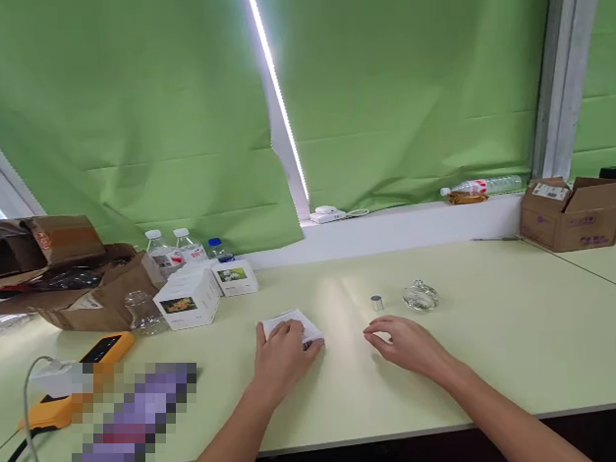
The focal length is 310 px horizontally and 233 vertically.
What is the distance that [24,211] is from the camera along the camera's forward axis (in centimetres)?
92.9

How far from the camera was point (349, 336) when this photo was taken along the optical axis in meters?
0.521

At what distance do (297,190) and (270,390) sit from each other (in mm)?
619

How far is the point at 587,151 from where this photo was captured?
2.541 ft

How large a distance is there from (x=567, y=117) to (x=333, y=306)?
841mm

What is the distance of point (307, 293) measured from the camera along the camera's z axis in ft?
2.305

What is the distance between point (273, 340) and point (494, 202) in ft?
2.299

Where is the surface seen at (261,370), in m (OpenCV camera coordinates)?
(-0.062, 0.249, 0.419)

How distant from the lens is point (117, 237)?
3.090 feet

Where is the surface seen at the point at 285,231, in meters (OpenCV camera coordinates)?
(-0.058, 0.003, 0.832)

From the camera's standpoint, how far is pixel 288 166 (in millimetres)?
815

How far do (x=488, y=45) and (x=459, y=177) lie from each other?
394mm

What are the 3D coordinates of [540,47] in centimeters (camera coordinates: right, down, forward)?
(55.0, -57.4, 68.4)

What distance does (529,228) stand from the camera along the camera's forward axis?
0.744 meters

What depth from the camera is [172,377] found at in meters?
0.476

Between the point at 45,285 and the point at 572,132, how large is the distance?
1.320m

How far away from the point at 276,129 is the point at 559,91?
698mm

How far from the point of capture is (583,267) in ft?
2.031
